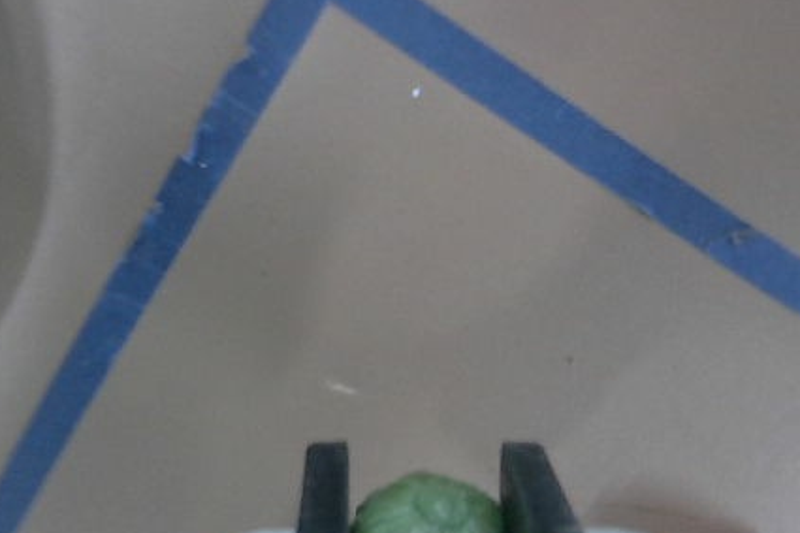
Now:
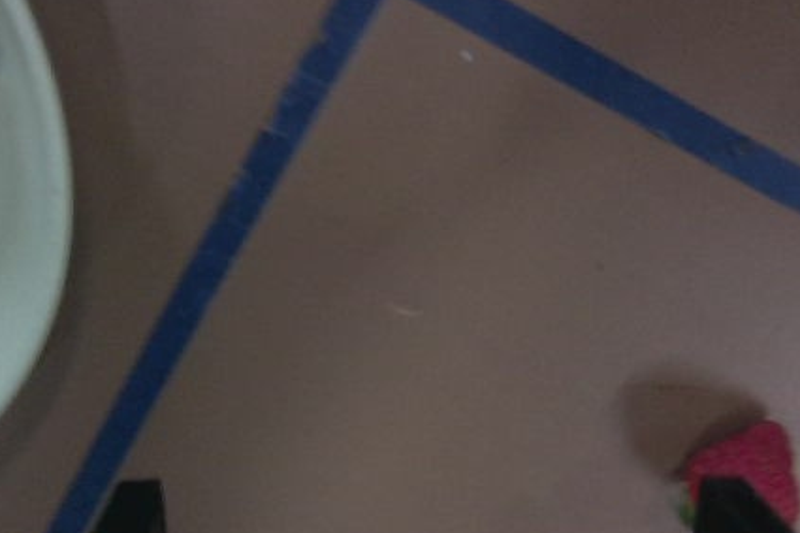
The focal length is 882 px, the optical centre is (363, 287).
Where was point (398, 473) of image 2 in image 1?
out of view
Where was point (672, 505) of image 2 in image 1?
out of view
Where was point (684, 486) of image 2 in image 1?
out of view
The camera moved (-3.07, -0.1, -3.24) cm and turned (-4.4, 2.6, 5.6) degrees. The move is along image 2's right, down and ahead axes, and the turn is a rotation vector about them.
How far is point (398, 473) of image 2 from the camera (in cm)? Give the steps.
In image 1: out of view, so can't triangulate
Estimated depth ≈ 25.0 cm
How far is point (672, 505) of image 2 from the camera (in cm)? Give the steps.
In image 1: out of view, so can't triangulate
Estimated depth ≈ 26.2 cm
